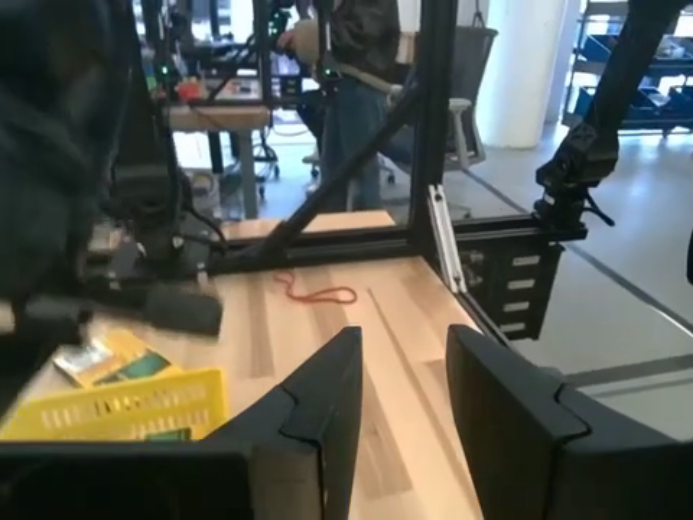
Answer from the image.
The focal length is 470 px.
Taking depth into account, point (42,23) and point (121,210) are 450 millimetres apart.
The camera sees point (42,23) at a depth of 149 millimetres.
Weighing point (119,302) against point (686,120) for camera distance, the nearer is point (119,302).
